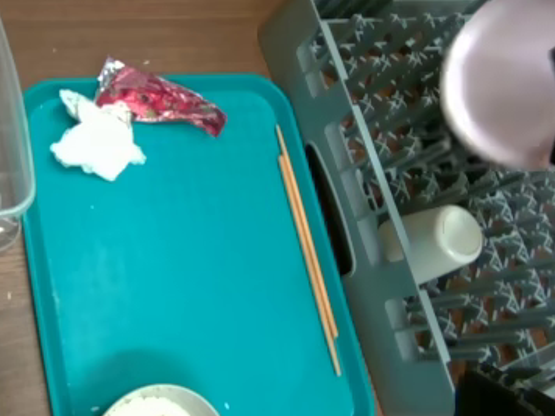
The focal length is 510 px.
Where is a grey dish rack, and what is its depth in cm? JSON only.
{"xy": [387, 31], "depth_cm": 64.7}
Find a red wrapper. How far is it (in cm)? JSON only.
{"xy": [161, 97], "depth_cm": 51.2}
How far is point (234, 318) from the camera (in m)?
0.498
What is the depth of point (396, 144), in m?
0.623
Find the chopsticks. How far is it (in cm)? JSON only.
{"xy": [307, 240], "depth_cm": 55.0}
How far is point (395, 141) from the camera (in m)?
0.623
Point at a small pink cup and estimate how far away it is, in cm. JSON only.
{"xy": [445, 239], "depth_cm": 47.5}
